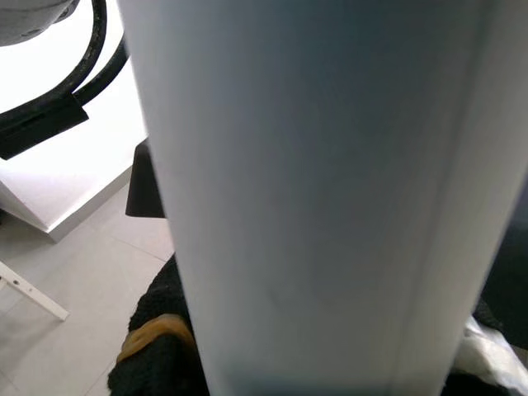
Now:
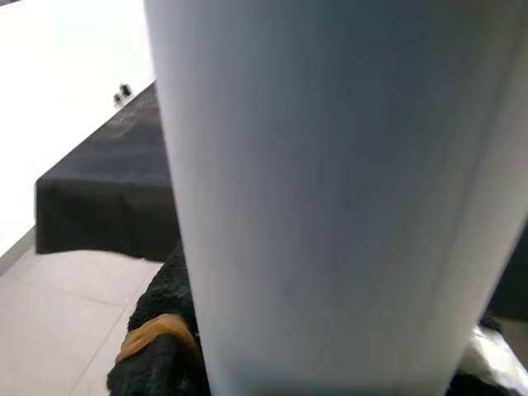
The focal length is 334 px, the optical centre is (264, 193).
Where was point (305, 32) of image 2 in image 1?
out of view
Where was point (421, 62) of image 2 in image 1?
out of view
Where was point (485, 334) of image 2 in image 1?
on the gripper
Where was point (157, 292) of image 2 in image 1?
on the gripper
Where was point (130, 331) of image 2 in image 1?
on the gripper
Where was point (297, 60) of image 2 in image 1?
out of view
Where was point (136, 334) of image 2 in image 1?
on the gripper
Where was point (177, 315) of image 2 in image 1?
on the gripper
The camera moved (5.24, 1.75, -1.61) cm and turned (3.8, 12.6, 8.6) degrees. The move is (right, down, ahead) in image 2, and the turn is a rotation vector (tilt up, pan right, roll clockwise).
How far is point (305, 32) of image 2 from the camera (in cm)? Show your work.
In image 1: out of view, so can't triangulate
Estimated depth ≈ 3.5 cm
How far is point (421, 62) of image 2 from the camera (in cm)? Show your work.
In image 1: out of view, so can't triangulate
Estimated depth ≈ 3.8 cm
